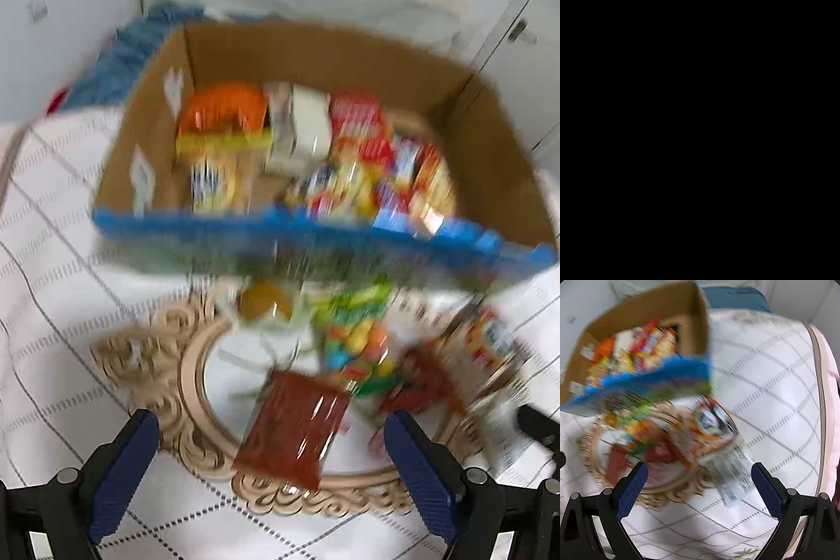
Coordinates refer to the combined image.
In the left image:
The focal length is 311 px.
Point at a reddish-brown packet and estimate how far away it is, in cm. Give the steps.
Pixel: (293, 427)
Edge pixels: (253, 412), (332, 441)
Span in pixels = sqrt((332 - 253)^2 + (441 - 412)^2) = 84 px
Physical span: about 6.3 cm
Distance from the camera = focal length * physical span / span in pixels = 311 * 6.3 / 84 = 23.3 cm
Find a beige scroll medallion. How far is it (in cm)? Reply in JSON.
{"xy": [188, 385], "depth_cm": 22.6}
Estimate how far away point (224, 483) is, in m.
0.196
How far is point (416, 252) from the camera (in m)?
0.171
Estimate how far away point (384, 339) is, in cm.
24.5
